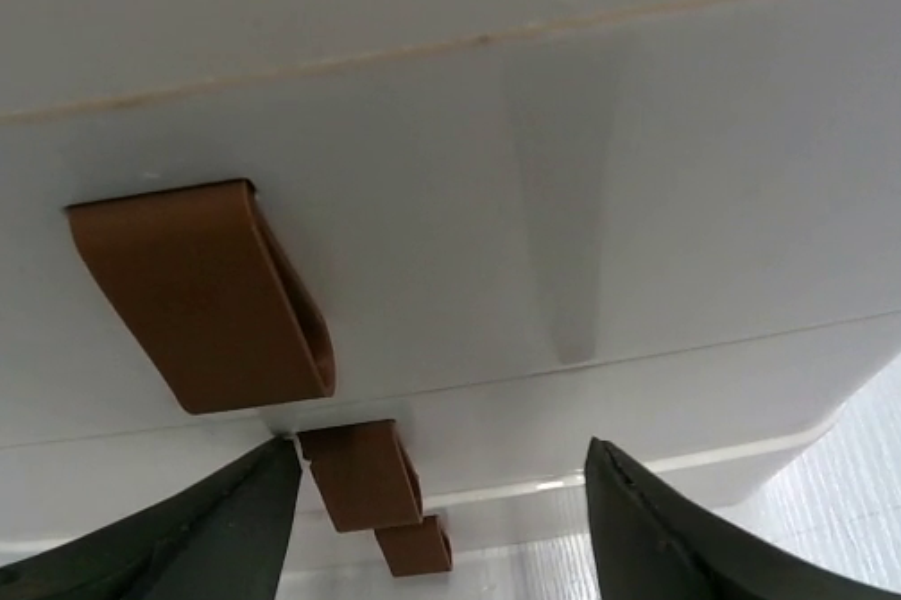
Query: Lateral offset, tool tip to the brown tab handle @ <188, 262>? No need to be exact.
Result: left by 28mm
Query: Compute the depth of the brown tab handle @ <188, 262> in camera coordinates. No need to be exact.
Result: about 85mm
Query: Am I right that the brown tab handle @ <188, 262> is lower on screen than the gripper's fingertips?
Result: no
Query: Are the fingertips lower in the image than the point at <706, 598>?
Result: no
